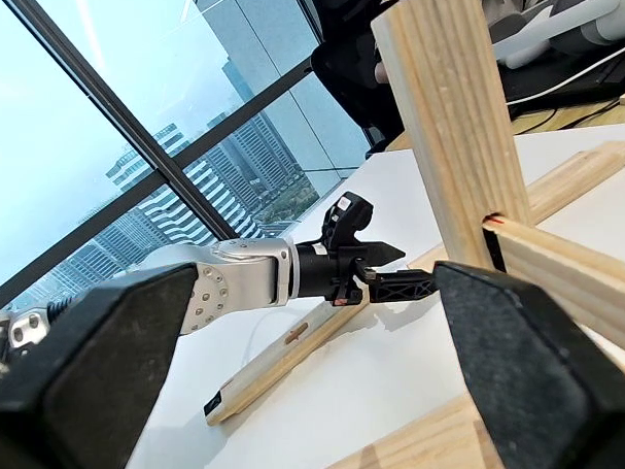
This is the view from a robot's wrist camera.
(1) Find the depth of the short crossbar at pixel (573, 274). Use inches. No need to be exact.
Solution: approx. 4 inches
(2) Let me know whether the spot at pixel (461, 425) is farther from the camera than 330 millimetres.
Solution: nope
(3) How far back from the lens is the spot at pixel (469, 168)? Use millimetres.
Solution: approx. 146 millimetres
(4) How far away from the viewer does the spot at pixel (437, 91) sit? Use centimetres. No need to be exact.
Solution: approx. 14 centimetres
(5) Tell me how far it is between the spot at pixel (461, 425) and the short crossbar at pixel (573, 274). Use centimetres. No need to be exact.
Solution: approx. 13 centimetres
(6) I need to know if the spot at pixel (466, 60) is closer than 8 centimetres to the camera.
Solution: nope
